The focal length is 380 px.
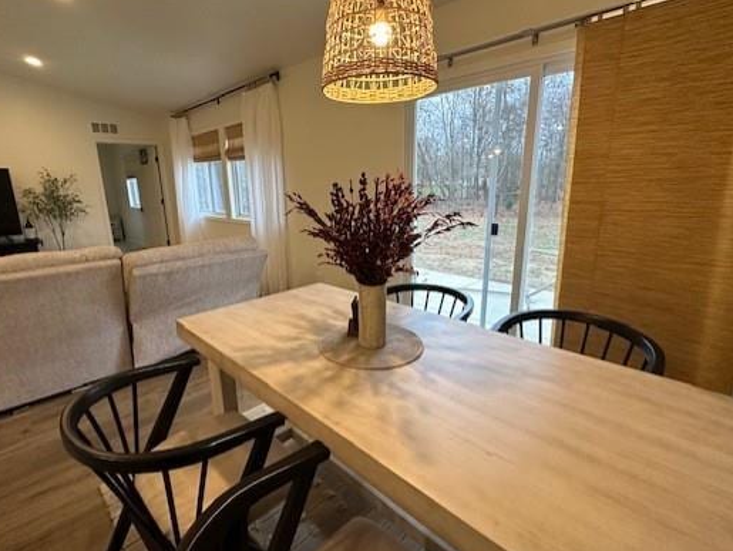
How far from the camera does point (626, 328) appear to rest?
135 centimetres

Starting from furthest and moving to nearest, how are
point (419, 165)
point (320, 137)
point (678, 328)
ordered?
point (320, 137) → point (419, 165) → point (678, 328)

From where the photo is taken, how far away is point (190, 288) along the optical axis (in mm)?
2462

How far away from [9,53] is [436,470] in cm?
577

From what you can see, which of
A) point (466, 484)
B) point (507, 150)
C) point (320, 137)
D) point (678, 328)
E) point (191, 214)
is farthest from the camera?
point (191, 214)

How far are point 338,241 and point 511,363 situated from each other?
23.8 inches

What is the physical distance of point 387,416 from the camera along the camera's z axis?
88 centimetres

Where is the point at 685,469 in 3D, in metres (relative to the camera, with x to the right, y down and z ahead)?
(0.57, 0.35, 0.72)

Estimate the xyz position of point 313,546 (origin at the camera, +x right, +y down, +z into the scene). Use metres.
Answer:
(-0.20, 1.01, 1.45)

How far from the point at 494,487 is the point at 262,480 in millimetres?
419

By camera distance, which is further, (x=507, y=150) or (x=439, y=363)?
(x=507, y=150)

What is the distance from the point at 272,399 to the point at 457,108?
2.42m

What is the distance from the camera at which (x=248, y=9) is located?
2.79m

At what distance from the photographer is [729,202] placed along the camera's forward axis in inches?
66.8

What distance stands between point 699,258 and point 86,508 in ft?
9.38

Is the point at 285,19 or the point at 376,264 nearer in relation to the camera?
the point at 376,264

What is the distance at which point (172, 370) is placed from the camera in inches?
47.0

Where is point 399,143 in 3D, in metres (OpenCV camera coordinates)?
(0.24, -1.02, 2.94)

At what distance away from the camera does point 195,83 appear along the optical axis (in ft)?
14.6

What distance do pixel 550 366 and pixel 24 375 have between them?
268cm

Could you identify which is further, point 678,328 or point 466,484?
point 678,328

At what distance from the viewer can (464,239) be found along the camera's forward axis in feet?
9.18

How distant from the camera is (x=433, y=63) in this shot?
1.10 m
